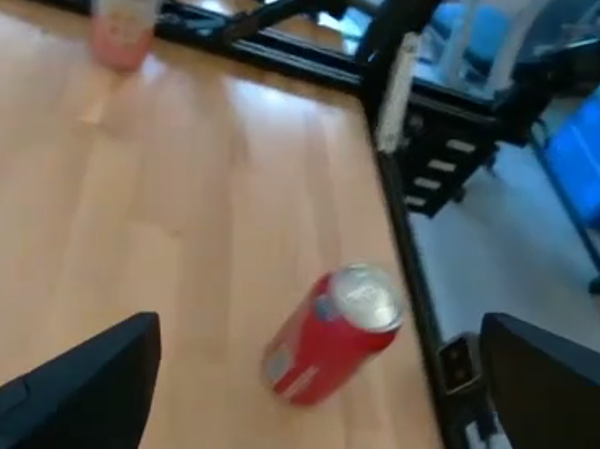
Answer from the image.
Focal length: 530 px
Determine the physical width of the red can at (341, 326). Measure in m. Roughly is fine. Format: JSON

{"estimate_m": 0.06}

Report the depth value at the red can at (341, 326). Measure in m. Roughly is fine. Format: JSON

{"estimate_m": 0.34}

